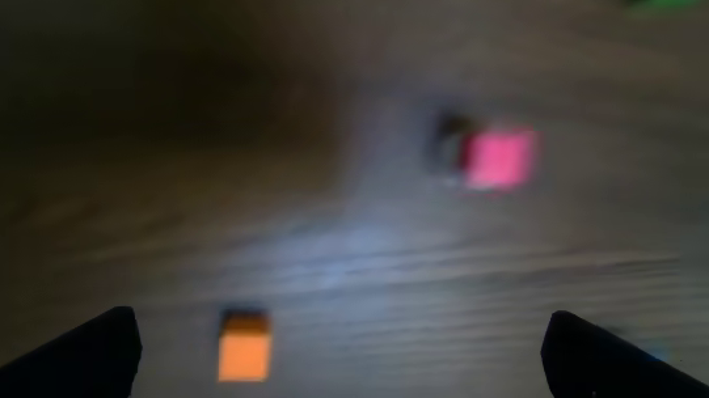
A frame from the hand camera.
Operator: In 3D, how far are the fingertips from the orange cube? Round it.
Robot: 16 centimetres.
